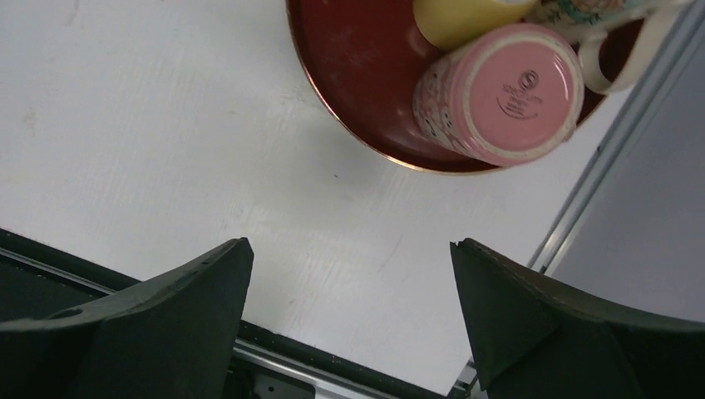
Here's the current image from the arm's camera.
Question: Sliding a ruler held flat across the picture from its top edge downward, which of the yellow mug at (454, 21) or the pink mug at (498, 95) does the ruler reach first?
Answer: The yellow mug

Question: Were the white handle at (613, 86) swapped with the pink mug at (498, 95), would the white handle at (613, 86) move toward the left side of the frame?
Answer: Yes

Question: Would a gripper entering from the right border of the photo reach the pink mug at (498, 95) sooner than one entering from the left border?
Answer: Yes

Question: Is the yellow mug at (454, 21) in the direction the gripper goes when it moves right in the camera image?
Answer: Yes

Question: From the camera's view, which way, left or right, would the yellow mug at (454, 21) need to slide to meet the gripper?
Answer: Left

